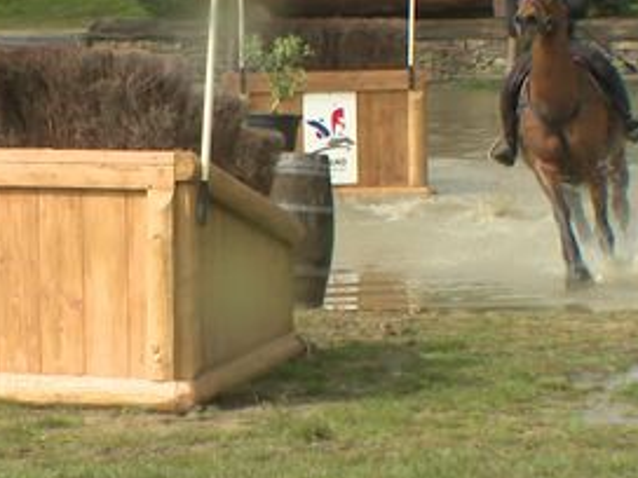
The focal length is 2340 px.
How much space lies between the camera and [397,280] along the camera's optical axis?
44.6ft

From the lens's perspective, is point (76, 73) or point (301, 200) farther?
point (301, 200)

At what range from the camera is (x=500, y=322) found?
36.3ft

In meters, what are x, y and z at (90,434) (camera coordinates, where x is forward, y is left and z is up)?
(8.01, 0.79, -0.67)

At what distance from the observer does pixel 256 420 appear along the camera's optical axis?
827 cm

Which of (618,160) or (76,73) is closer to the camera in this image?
(76,73)

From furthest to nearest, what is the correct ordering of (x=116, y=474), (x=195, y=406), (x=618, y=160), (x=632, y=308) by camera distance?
(x=618, y=160), (x=632, y=308), (x=195, y=406), (x=116, y=474)

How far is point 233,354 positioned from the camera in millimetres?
9136

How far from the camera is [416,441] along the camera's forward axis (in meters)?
7.79

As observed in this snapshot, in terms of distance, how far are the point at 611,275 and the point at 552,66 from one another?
1280 millimetres

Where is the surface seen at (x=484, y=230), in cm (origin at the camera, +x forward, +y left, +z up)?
(1639, -115, 6)

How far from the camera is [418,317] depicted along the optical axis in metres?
11.4

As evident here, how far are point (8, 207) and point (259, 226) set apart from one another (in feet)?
3.83

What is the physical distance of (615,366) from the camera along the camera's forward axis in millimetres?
9578

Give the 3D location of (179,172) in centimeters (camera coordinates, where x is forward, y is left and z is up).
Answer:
(838, 50, 24)

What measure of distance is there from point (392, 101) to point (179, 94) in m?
9.72

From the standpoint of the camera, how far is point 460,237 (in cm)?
1598

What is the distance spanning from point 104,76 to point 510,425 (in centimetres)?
223

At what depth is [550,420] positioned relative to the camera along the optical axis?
8.26 meters

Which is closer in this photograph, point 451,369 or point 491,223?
point 451,369

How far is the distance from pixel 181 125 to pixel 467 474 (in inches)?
106

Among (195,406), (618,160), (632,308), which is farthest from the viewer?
(618,160)

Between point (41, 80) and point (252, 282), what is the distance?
1172mm
